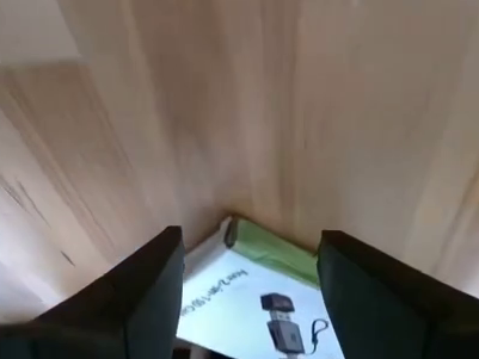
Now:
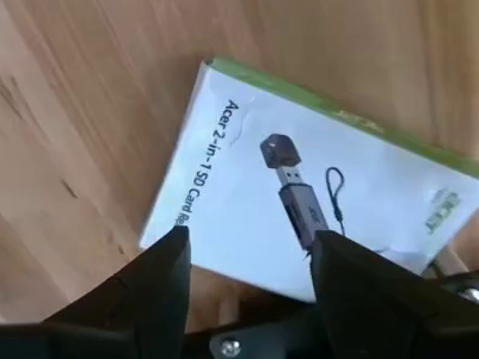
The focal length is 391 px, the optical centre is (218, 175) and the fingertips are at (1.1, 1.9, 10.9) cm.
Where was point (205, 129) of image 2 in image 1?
[214, 278]
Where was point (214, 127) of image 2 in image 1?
[221, 278]
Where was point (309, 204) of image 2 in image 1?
[292, 332]
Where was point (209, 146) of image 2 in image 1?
[213, 287]
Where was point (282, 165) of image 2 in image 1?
[277, 310]
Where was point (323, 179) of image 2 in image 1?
[309, 323]
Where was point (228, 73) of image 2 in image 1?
[245, 255]
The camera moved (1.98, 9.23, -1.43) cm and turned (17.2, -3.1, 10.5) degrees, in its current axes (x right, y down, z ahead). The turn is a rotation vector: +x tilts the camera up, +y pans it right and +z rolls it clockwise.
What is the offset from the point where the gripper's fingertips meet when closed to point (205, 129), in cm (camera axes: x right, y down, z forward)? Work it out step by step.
In image 1: (214, 278)
Lens distortion: small
Without the rotation = (214, 278) rotated by (-17.2, 3.1, -10.5) degrees = (269, 415)
Shift in y = 415 - 129 = 286 px
Pixels from centre = 415 - 175 = 240 px
Depth = (focal length × move down - pixels from centre × move ahead) / shift = (391 × 9.23 - 240 × (-1.43)) / 286 = (3608.93 - (-343.2)) / 286 = 3952.13 / 286 = 13.8 cm
Right of the camera = (x - centre x) × depth / focal length = (205 - 218) × 13.8 / 391 = -0.5 cm
Down from the camera = (y - centre y) × depth / focal length = (129 - 175) × 13.8 / 391 = -1.6 cm
Offset = (right, down, depth) - fingertips = (-0.5, -1.6, 13.8) - (1.1, 1.9, 10.9) = (-1.6, -3.5, 2.9) cm
Between the fingers? no
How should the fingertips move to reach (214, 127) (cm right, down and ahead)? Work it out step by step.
In image 1: (221, 278)
Lens distortion: small
Without the rotation = (221, 278) rotated by (-17.2, 3.1, -10.5) degrees = (277, 414)
Shift in y = 414 - 127 = 287 px
Pixels from centre = 414 - 175 = 239 px
Depth = (focal length × move down - pixels from centre × move ahead) / shift = (391 × 9.23 - 239 × (-1.43)) / 287 = (3608.93 - (-341.77)) / 287 = 3950.7 / 287 = 13.8 cm
Right of the camera = (x - centre x) × depth / focal length = (214 - 218) × 13.8 / 391 = -0.1 cm
Down from the camera = (y - centre y) × depth / focal length = (127 - 175) × 13.8 / 391 = -1.7 cm
Offset = (right, down, depth) - fingertips = (-0.1, -1.7, 13.8) - (1.1, 1.9, 10.9) = (-1.2, -3.6, 2.9) cm
Between the fingers? no
